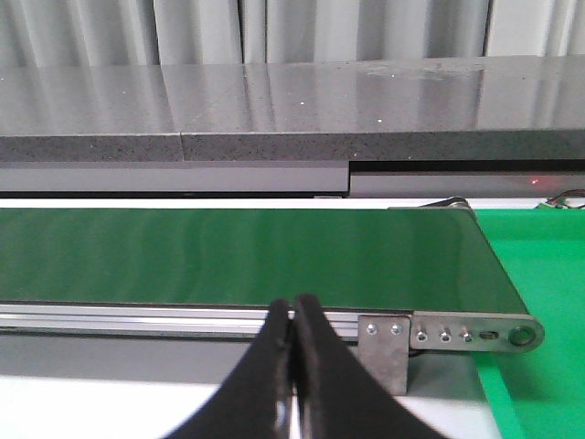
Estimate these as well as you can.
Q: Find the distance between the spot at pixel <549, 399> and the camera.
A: 30.7 cm
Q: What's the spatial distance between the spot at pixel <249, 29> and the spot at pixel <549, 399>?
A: 111.9 cm
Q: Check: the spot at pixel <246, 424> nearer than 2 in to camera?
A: no
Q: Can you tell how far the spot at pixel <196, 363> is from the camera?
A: 35.5 cm
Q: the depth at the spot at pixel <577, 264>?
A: 44.9 cm
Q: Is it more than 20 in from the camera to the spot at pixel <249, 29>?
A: yes
